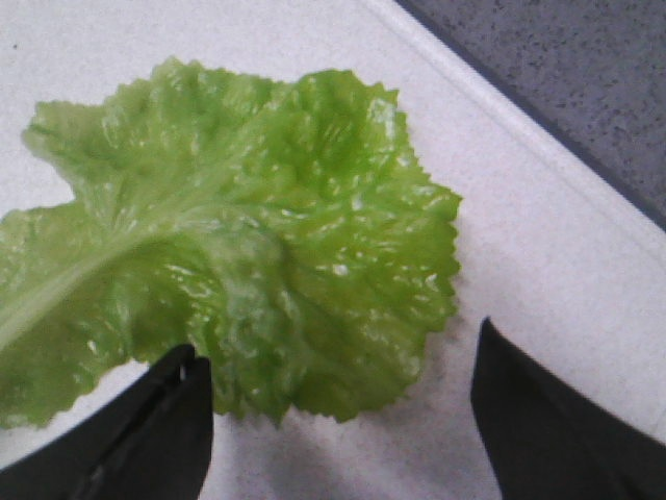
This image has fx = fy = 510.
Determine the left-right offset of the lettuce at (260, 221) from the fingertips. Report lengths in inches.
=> 0.9 in left
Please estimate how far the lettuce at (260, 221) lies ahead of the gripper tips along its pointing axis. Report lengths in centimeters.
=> 3.3 cm
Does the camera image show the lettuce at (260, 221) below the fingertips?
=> no
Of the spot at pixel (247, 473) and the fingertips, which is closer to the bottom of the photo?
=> the spot at pixel (247, 473)
